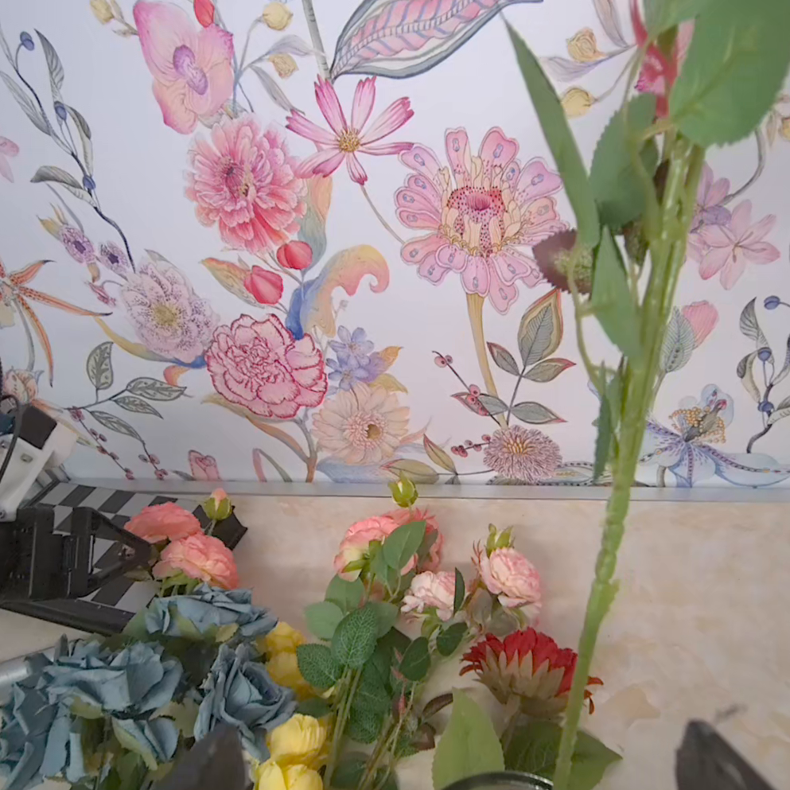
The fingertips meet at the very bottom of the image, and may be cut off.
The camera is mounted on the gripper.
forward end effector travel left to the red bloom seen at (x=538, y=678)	8.8 inches.
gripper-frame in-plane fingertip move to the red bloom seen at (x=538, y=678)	Right 2.2 inches; down 8.8 inches.
